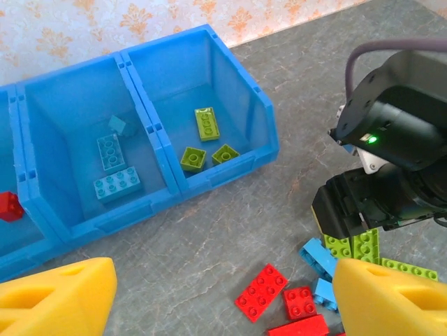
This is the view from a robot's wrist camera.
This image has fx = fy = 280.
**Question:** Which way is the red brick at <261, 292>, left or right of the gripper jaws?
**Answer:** right

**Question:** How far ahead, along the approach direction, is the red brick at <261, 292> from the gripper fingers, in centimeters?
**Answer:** about 16.2 cm

